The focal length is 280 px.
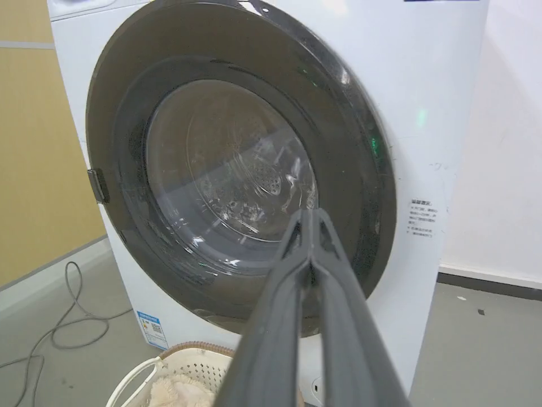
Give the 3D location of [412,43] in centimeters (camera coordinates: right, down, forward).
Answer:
(13.7, -15.6, 24.9)

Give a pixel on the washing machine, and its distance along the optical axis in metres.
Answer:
(425, 113), 0.266 metres

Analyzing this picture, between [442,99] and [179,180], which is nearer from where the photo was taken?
[442,99]

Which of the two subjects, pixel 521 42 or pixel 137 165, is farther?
pixel 521 42

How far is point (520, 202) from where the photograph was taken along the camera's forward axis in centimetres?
65.6

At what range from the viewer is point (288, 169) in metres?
0.399

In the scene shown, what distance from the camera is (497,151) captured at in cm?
64.1

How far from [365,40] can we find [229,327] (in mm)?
480

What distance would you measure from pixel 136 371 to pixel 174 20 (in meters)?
0.545

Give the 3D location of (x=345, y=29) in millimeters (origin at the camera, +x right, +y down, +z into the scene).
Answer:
(76, -179, 272)

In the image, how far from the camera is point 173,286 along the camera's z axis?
20.67 inches

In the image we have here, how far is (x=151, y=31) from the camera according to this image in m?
0.324

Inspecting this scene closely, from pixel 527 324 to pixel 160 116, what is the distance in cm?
101.5

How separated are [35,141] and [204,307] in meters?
0.849

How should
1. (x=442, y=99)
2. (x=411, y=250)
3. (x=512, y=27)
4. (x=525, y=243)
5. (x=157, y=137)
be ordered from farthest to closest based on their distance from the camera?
(x=525, y=243) > (x=512, y=27) > (x=157, y=137) > (x=411, y=250) > (x=442, y=99)

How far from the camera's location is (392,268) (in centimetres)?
34.9

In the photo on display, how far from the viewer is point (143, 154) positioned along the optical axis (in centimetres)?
47.4

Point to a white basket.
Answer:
[205, 366]

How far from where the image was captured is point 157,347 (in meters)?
0.753
